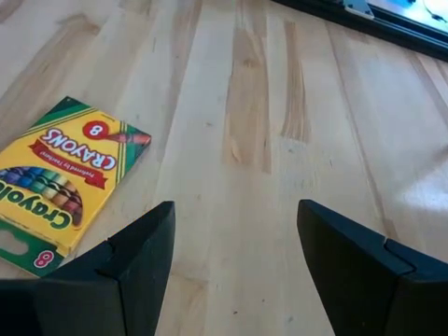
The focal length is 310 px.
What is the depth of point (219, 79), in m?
0.30
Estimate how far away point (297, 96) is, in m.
0.32
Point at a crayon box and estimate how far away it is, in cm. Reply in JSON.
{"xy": [26, 205], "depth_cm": 16.8}
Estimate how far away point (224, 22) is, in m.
0.37
